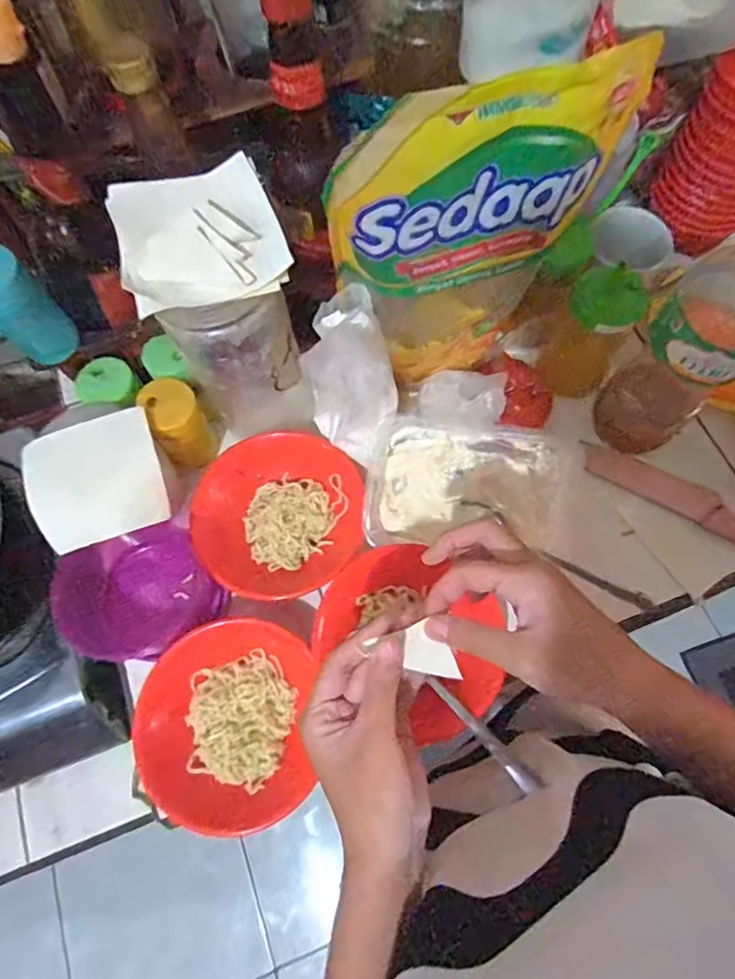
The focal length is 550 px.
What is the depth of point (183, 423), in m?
0.469
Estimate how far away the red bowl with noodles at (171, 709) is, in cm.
42.5
